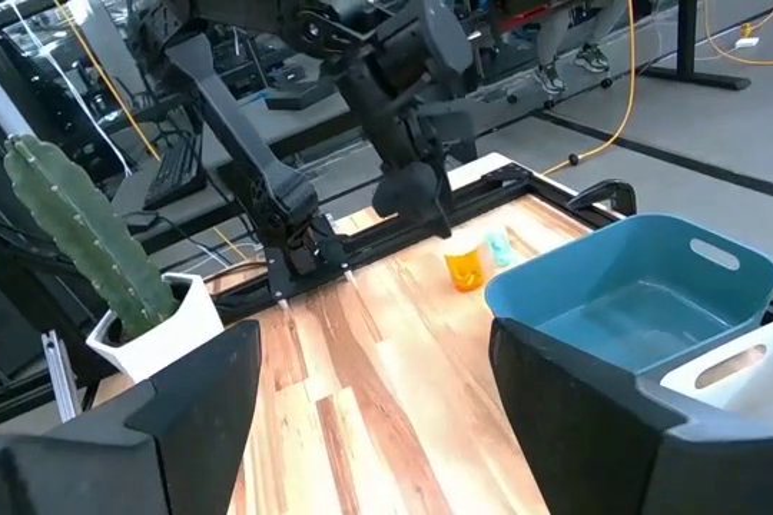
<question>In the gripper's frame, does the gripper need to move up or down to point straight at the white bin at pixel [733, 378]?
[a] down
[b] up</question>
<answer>a</answer>
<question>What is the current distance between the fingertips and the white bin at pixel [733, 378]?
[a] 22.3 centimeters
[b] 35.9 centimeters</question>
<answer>b</answer>
